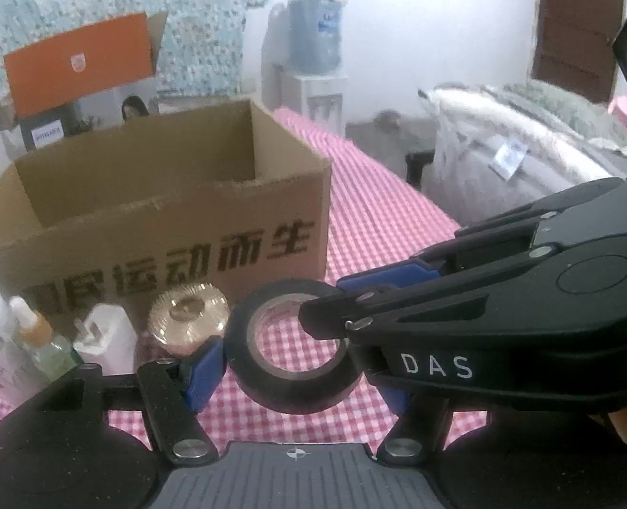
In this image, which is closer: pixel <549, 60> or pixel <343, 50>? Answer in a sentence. Pixel <343, 50> is the nearer one.
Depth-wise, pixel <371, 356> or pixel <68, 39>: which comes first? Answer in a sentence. Pixel <371, 356> is closer to the camera.
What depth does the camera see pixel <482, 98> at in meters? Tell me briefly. Maybe 0.619 metres.
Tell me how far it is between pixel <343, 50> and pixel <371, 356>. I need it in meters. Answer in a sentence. I'd say 1.985 metres.
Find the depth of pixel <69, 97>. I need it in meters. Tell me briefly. Depth: 0.761 metres.
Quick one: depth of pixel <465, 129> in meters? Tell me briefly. Roughly 0.632 metres from the viewpoint.
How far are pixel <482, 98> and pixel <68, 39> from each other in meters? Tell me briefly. 1.025 metres
